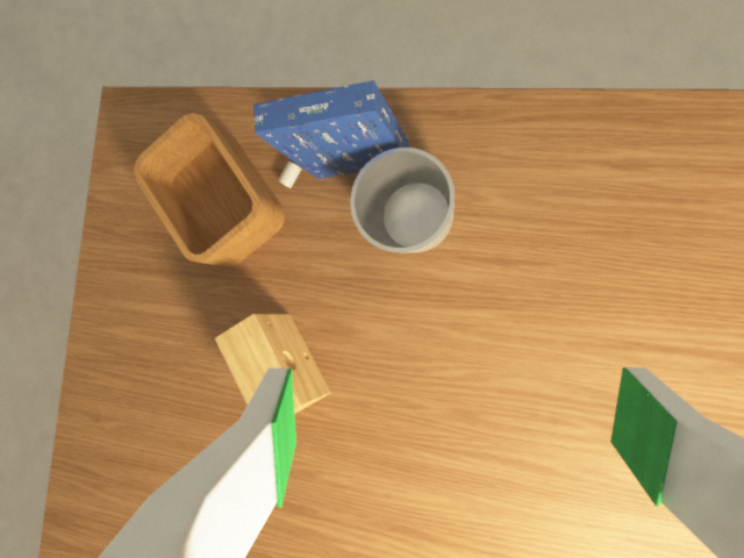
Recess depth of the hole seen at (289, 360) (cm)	0.3
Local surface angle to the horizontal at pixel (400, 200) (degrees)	0
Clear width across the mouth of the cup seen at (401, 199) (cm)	7.7
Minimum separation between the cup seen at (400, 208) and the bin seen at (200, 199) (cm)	9.1
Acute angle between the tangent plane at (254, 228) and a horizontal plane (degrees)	89
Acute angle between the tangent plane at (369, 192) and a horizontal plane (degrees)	83
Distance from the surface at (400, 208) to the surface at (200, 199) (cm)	21.1
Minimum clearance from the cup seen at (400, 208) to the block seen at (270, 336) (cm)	11.2
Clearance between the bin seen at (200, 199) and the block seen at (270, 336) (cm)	7.2
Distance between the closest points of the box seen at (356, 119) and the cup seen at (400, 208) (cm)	0.7
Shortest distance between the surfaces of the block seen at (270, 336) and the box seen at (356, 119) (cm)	13.5
